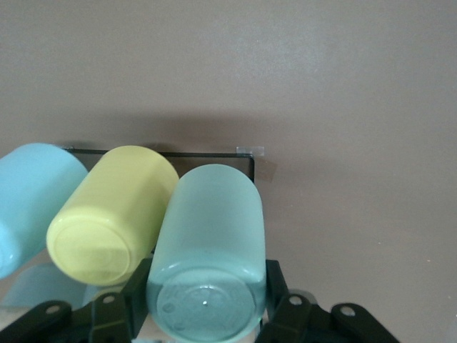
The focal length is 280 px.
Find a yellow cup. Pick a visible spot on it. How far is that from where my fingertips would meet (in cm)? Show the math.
Where the fingertips would meet: at (212, 273), depth ≈ 16.4 cm
Yellow cup: at (105, 229), depth ≈ 15.1 cm
Ahead = object depth - fingertip depth = 15.1 - 16.4 = -1.3 cm
Right of the fingertips ≈ -5.8 cm
Down from the fingertips ≈ -2.9 cm
Distance = √(ahead² + right² + down²) = √((-1.3)² + (-5.8)² + (-2.9)²) = 6.6 cm
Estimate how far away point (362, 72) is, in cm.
27.7
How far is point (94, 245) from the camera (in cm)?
15.4
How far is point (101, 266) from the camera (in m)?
0.16
